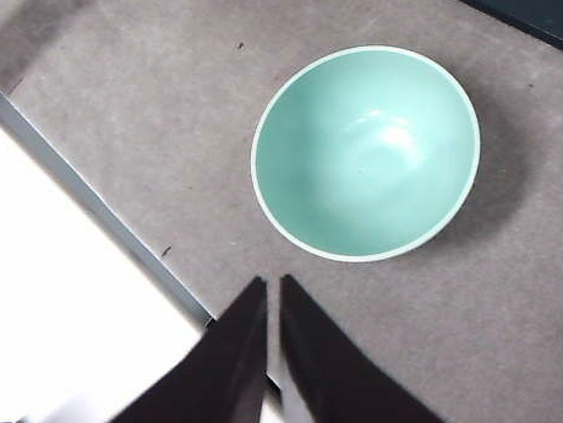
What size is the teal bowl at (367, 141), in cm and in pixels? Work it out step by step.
Actual size ≈ 12.4 cm
Edge pixels: (251, 153), (479, 153)
Size in the image = 479 − 251 = 228 px
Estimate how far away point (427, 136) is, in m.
0.323
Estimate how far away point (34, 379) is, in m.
0.373
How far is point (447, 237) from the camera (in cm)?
31.2
